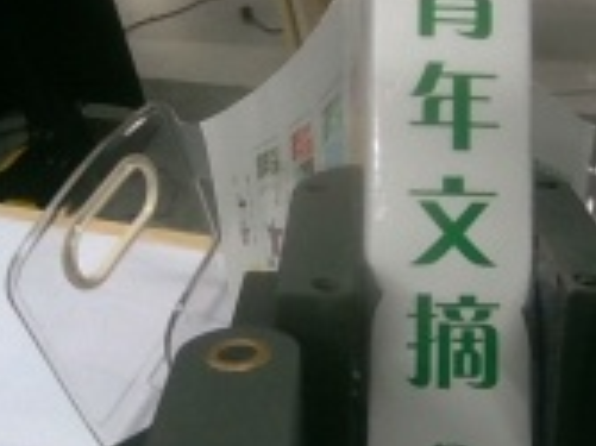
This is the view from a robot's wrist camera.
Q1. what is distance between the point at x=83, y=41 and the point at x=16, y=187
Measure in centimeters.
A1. 36.1 cm

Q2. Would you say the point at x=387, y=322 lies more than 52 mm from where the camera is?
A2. yes

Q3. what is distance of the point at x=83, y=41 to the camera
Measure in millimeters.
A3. 1651 mm

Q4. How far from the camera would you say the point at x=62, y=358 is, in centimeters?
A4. 38.8 cm

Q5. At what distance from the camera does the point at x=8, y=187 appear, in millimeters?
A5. 1755 mm

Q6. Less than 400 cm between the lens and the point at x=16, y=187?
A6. yes

